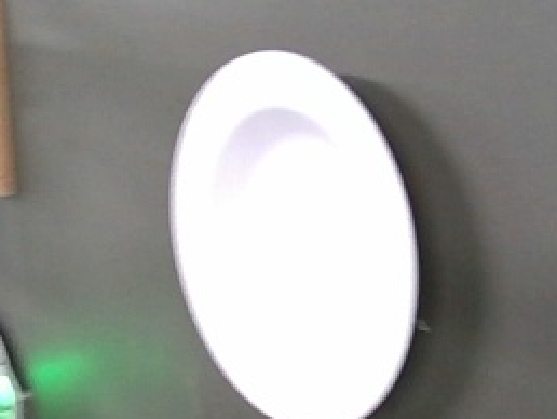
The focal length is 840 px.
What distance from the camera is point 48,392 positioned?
2.887 feet

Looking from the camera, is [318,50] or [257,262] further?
[257,262]

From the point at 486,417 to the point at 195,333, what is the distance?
276 millimetres

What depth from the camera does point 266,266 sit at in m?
0.53

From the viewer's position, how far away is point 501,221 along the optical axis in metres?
0.39

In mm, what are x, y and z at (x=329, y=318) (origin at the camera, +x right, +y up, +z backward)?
(30, -64, -484)

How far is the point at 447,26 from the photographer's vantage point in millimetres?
409

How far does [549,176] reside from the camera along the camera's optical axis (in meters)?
0.37

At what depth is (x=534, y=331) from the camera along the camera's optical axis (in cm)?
38.5

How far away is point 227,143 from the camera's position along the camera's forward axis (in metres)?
0.52

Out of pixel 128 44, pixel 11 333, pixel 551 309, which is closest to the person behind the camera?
pixel 551 309

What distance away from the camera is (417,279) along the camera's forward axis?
1.451 feet

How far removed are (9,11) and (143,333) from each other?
1.081ft

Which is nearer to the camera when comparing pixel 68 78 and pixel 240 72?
pixel 240 72

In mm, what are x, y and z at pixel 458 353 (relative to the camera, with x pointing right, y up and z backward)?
(94, -75, -424)

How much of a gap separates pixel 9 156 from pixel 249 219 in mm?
409

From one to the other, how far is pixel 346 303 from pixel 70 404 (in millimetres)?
466

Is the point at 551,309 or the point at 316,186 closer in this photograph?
the point at 551,309

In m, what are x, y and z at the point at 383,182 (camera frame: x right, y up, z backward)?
(0.052, 0.013, -0.411)

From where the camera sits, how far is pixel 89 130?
720 millimetres

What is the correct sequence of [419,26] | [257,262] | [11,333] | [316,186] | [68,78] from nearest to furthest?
1. [419,26]
2. [316,186]
3. [257,262]
4. [68,78]
5. [11,333]

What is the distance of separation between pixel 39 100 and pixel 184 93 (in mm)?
239

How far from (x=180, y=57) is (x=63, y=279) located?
11.87 inches
